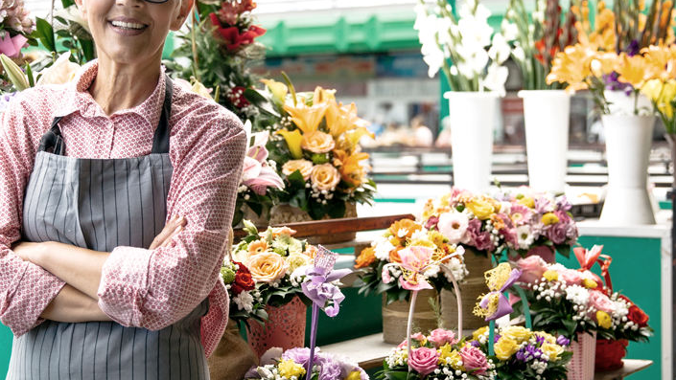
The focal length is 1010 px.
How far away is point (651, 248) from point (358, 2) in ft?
51.6

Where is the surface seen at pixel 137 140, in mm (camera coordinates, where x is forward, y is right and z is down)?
(1474, -294, -73)

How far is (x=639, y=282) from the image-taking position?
3892mm

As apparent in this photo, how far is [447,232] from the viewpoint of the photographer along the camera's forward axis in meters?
2.42

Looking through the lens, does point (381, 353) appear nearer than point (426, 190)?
Yes

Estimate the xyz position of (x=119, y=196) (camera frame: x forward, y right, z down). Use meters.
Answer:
(1.44, -0.31, 0.01)

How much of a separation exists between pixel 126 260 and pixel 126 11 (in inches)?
13.7

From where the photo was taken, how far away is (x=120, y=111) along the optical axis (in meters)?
1.48

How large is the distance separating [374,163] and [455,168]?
6.08 metres

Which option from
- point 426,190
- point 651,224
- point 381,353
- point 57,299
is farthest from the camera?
point 426,190

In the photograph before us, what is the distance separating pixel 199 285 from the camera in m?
1.41

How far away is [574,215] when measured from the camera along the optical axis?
422 cm

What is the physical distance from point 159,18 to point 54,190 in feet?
0.95

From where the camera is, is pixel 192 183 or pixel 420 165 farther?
pixel 420 165

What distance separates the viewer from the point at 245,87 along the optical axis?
9.28ft

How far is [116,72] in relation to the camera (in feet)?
4.82

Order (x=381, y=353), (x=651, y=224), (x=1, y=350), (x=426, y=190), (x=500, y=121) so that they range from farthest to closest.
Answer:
(x=500, y=121) > (x=426, y=190) > (x=651, y=224) > (x=381, y=353) > (x=1, y=350)

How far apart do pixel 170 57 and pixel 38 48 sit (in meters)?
0.43

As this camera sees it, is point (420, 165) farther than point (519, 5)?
Yes

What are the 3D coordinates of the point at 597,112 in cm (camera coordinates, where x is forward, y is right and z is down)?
(404, 104, -31)

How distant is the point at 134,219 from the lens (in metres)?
1.44

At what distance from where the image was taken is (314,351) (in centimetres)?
193

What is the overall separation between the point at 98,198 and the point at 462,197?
130cm
